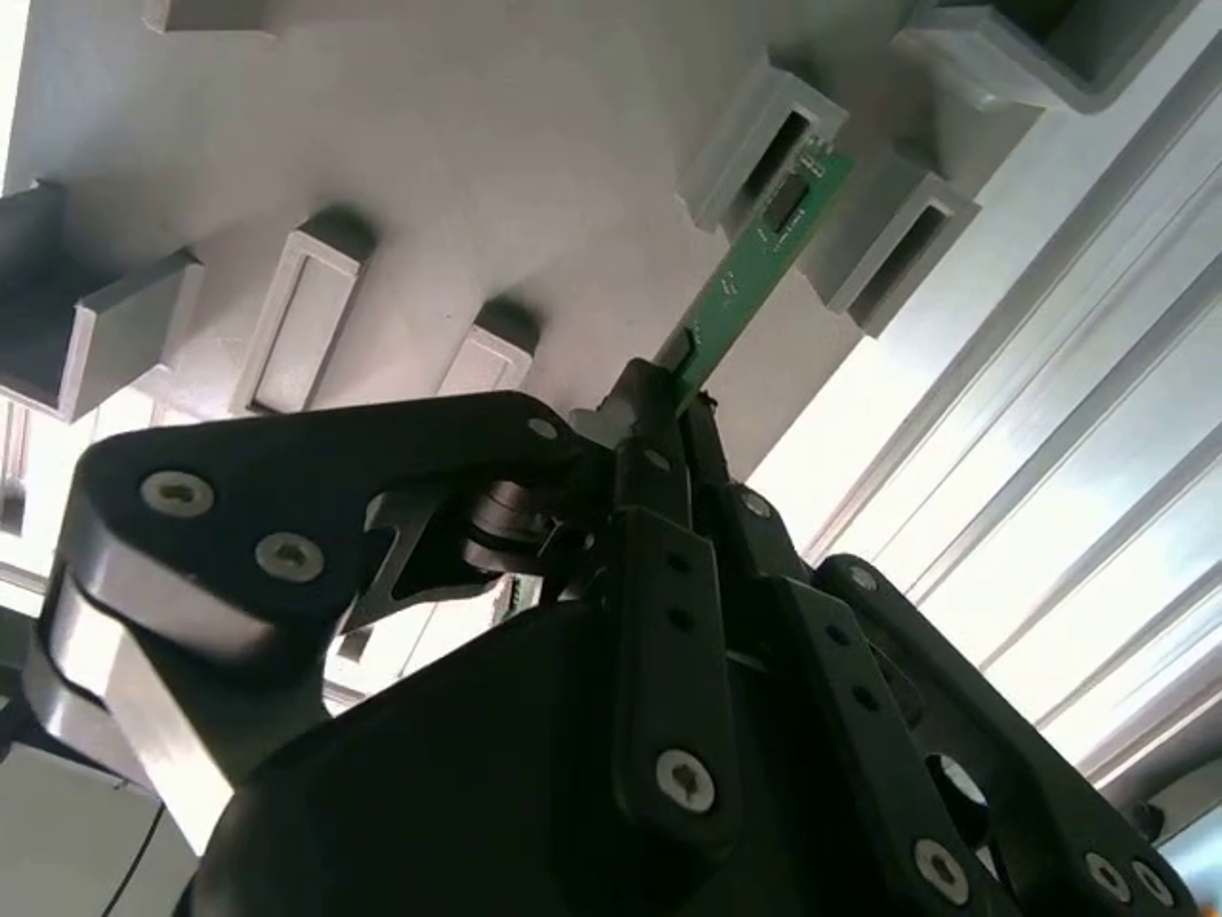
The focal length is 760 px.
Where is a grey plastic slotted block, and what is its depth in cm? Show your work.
Position in the image: (774, 94)
Opposite edges: (706, 230), (807, 84)
Apparent span = √((807 - 706)² + (230 - 84)²) = 178 px
Actual span ≈ 3.4 cm
Depth = focal length · actual span / apparent span = 760 · 3.4 / 178 = 14.5 cm
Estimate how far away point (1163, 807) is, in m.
0.277
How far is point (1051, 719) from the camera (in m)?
0.278
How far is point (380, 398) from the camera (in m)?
0.210
